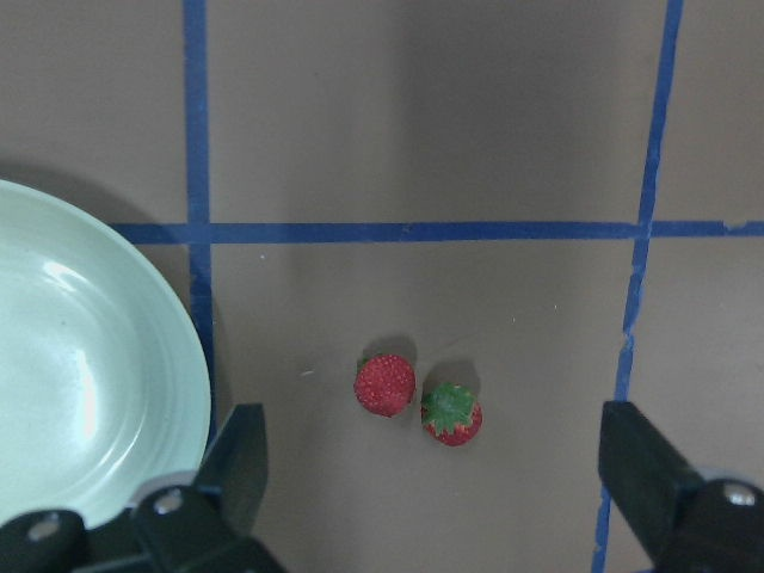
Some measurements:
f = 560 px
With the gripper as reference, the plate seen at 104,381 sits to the left.
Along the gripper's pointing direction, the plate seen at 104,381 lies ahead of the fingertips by 3.7 inches.
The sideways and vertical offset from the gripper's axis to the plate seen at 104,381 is 5.8 inches to the left and 1.1 inches down.
